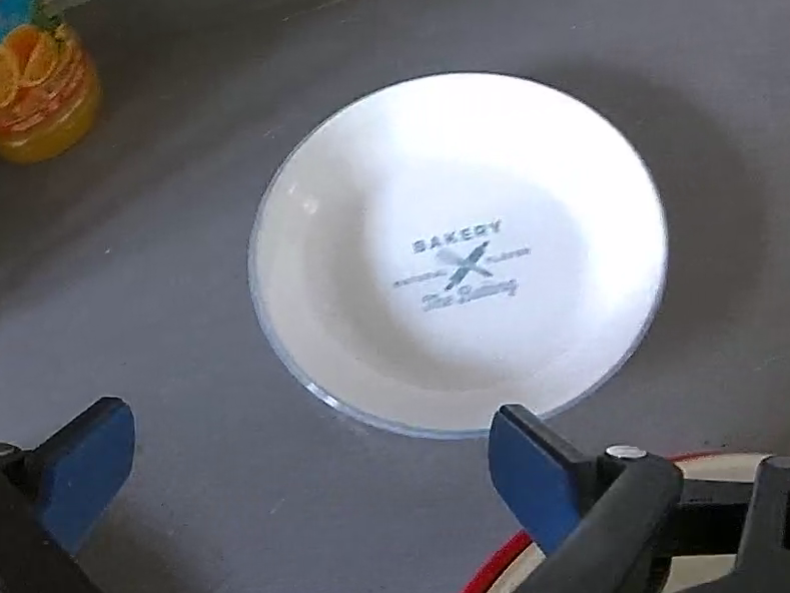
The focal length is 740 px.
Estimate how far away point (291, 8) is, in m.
0.448
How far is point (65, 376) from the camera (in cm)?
34.6
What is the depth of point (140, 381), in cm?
33.6
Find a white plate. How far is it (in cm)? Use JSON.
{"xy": [458, 248], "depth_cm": 32.9}
